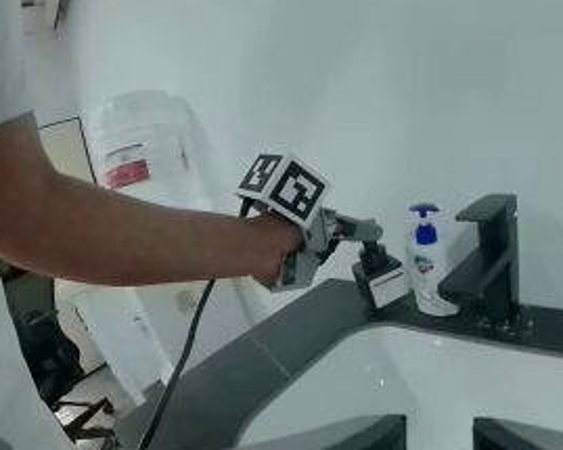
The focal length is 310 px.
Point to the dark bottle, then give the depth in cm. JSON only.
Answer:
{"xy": [381, 279], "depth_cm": 45.2}

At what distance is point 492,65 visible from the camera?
1.025ft

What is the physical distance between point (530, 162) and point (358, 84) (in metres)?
0.293

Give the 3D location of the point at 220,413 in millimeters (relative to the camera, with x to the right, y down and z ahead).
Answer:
(-93, 229, 390)

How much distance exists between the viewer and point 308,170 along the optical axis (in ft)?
1.266

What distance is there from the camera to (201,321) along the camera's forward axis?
3.227ft

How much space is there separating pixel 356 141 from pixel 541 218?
1.045 feet

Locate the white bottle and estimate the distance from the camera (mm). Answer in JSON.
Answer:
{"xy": [428, 262], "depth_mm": 393}

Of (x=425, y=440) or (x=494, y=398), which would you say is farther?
(x=425, y=440)

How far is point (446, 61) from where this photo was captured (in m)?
0.360

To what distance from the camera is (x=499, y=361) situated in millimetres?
303

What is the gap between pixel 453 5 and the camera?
0.331 m

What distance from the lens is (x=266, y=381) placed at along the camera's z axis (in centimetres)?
42.1

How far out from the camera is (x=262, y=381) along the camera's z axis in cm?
42.5

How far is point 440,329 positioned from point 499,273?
4.98 inches

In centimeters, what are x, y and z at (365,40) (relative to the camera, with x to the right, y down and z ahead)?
(10.4, -28.5, 45.3)

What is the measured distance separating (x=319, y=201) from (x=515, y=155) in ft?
0.843

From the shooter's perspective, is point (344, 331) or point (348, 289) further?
point (348, 289)

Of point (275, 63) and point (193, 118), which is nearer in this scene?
point (275, 63)
